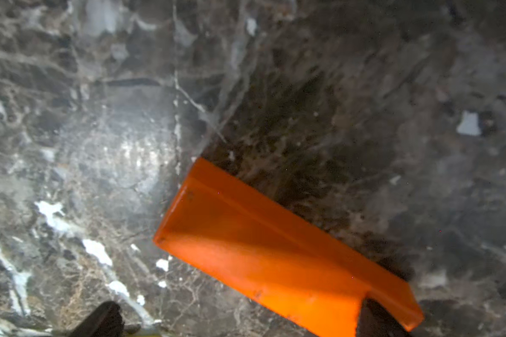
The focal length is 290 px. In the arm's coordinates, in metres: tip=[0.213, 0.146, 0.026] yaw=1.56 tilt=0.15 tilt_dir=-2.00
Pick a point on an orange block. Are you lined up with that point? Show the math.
Orange block: at (270, 255)
Where the gripper would land: (237, 299)
Error right in the image ≈ 0.011 m
Error up in the image ≈ 0.019 m
Image right, in the arm's axes = (cos(yaw), sin(yaw)) = (cos(1.56), sin(1.56)) = (0.011, 1.000)
Image up, in the arm's axes = (-sin(yaw), cos(yaw)) = (-1.000, 0.011)
Move = error right · image right + error up · image up = 0.011 · (0.011, 1.000) + 0.019 · (-1.000, 0.011) = (-0.019, 0.011) m
Goal = tip + move = (0.213, 0.146) + (-0.019, 0.011) = (0.194, 0.157) m
Distance to move = √((-0.019)² + 0.011²) = 0.022 m
Lined up (within 0.02 m)? 0.022 ≥ 0.02, so no
